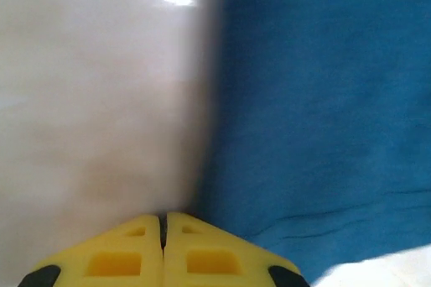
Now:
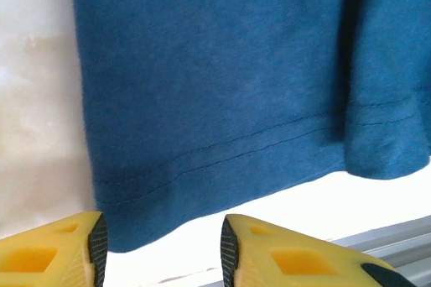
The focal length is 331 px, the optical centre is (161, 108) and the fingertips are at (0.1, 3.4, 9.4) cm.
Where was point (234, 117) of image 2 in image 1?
[353, 183]
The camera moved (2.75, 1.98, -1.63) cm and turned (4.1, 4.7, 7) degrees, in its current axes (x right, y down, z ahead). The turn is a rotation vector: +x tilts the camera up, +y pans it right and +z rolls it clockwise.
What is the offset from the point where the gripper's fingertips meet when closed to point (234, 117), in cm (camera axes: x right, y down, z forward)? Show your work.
Same point in image 1: (353, 183)
Lens distortion: small
Corrected for the turn = (353, 183) rotated by (-4.1, -4.7, -7) degrees = (330, 183)
Shift in x = 330 − 234 = 96 px
Pixels from centre = 330 − 161 = 169 px
Depth = (focal length × move right − pixels from centre × move ahead) / shift = (331 × 2.75 − 169 × (-1.63)) / 96 = (910.25 − (-275.47)) / 96 = 1185.72 / 96 = 12.4 cm
Right of the camera = (x − centre x) × depth / focal length = (234 − 161) × 12.4 / 331 = 2.7 cm
Down from the camera = (y − centre y) × depth / focal length = (117 − 108) × 12.4 / 331 = 0.3 cm
Offset = (right, down, depth) − fingertips = (2.7, 0.3, 12.4) − (0.1, 3.4, 9.4) = (2.6, -3.1, 3.0) cm
Would the fingertips close on that exact spot? no
